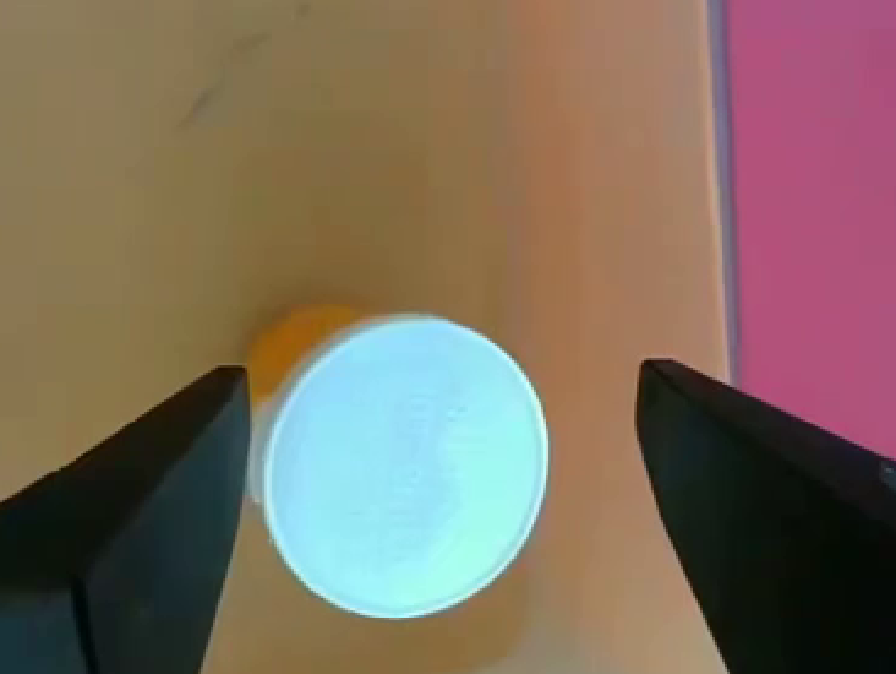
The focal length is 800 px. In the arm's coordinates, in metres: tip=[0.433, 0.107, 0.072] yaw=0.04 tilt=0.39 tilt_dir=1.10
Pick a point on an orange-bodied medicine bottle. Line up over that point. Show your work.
Orange-bodied medicine bottle: at (400, 464)
Where the gripper would land: (437, 387)
Gap right in the image ≈ -0.005 m
Gap up in the image ≈ -0.012 m
Image right, in the arm's axes = (cos(yaw), sin(yaw)) = (cos(0.04), sin(0.04)) = (0.999, 0.040)
Image up, in the arm's axes = (-sin(yaw), cos(yaw)) = (-0.040, 0.999)
Move = gap right × image right + gap up × image up = -0.005 × (0.999, 0.040) + (-0.012) × (-0.040, 0.999) = (-0.005, -0.012) m
Target = tip + move = (0.433, 0.107) + (-0.005, -0.012) = (0.428, 0.095) m
Distance to move = √((-0.005)² + (-0.012)²) = 0.013 m
Lined up already (within 0.02 m)? 0.013 < 0.02, so yes
